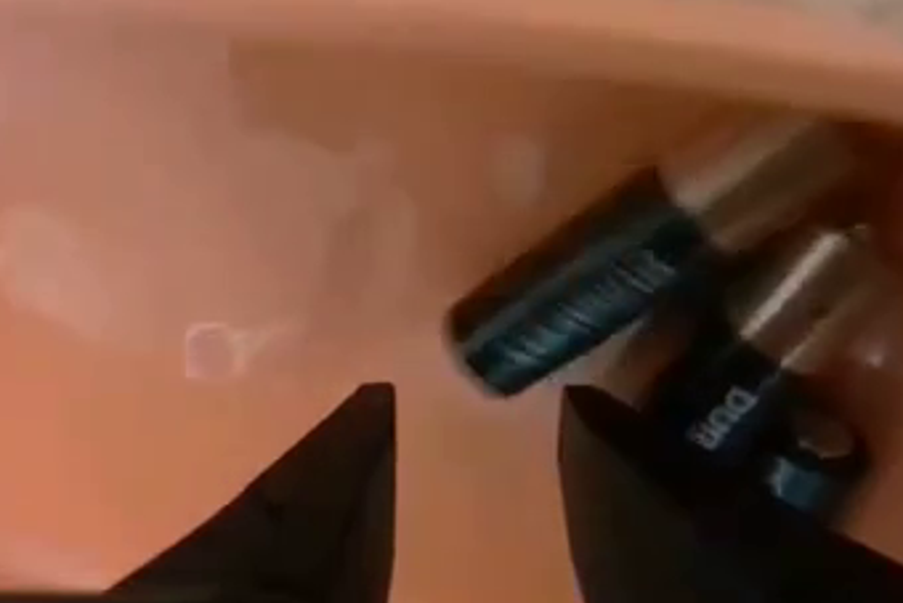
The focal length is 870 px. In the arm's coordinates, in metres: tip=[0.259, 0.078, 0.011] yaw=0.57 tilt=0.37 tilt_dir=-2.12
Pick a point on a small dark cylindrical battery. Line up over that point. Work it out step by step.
Small dark cylindrical battery: pixel (638, 251)
Going straight down, the gripper lands at: (496, 382)
Offset right in the image ≈ 0.015 m
Offset up in the image ≈ 0.020 m
Image right, in the arm's axes = (cos(yaw), sin(yaw)) = (cos(0.57), sin(0.57)) = (0.842, 0.540)
Image up, in the arm's axes = (-sin(yaw), cos(yaw)) = (-0.540, 0.842)
Move = offset right · image right + offset up · image up = 0.015 · (0.842, 0.540) + 0.020 · (-0.540, 0.842) = (0.002, 0.025) m
Target = tip + move = (0.259, 0.078) + (0.002, 0.025) = (0.261, 0.103) m
Length of the move = √(0.002² + 0.025²) = 0.025 m
Already lined up (within 0.02 m)? 0.025 ≥ 0.02, so no
